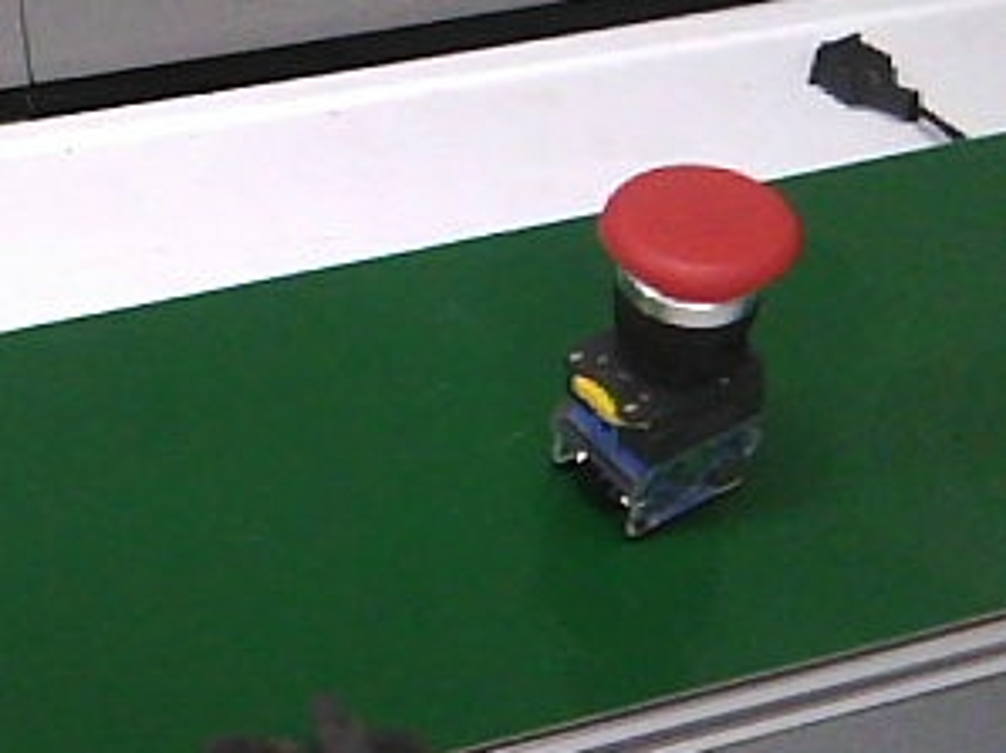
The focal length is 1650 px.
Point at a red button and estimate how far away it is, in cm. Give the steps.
Location: (697, 234)
Edges: (602, 234), (801, 234)
Size in pixels = 801 - 602 = 199 px
Actual size: about 3.7 cm
Depth = focal length * actual size / size in pixels = 1650 * 3.7 / 199 = 30.7 cm
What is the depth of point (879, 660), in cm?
34.8
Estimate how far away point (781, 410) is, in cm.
39.1
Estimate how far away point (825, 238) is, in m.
0.43
